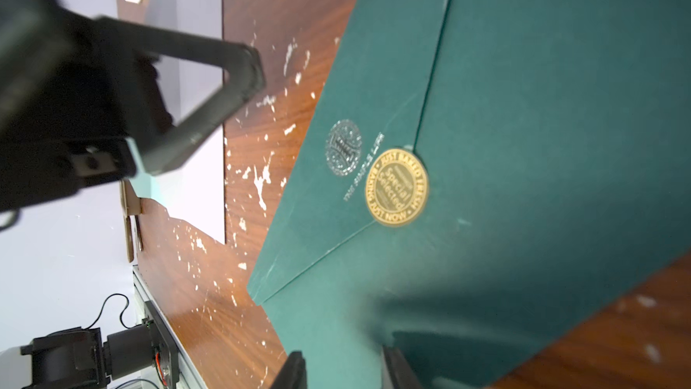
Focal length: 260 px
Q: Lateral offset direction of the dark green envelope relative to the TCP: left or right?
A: Right.
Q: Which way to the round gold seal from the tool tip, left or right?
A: Right.
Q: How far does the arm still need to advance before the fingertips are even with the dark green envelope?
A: Around 10 millimeters.
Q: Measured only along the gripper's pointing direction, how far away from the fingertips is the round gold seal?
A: Around 30 millimeters.
